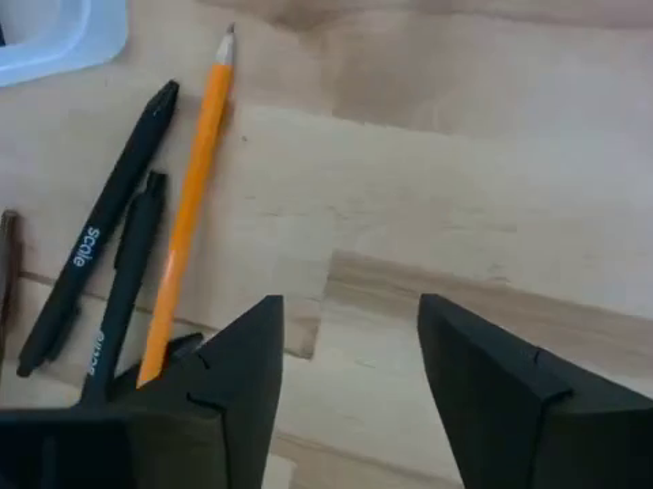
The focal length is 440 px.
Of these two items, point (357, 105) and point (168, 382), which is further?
point (357, 105)

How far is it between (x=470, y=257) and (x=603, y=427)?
0.099 meters

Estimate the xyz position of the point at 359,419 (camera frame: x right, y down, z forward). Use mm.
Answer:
(12, 65, 166)

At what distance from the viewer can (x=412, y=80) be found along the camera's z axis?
142 millimetres

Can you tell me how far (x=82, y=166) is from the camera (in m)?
0.175

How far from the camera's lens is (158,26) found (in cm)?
15.8

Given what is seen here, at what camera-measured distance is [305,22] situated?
0.147 m

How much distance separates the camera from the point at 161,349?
167mm

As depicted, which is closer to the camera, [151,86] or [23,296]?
[151,86]

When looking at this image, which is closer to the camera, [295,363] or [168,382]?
[168,382]

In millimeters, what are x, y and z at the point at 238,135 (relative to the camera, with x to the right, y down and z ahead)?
(-31, -39, 158)

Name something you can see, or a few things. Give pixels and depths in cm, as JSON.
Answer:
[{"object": "orange pencil", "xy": [192, 192], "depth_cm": 15.8}]

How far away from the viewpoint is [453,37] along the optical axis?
0.137 meters

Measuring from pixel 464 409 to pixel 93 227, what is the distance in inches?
5.85

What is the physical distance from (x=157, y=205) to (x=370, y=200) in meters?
0.079

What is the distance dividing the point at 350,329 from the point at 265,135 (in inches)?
2.97

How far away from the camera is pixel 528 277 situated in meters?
0.144

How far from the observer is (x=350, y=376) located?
0.537 feet
